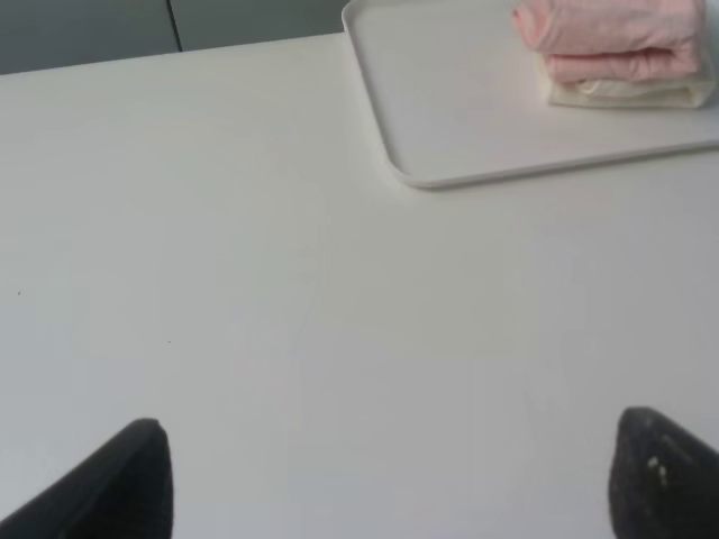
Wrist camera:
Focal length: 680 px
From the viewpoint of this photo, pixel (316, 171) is 56 centimeters away.
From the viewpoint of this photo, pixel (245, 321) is 46 centimeters away.
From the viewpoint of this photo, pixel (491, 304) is 47 centimeters away.
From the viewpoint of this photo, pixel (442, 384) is 43 centimeters away.
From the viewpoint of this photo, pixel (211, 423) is 41 centimeters away.
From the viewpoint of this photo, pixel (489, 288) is 48 centimeters away.
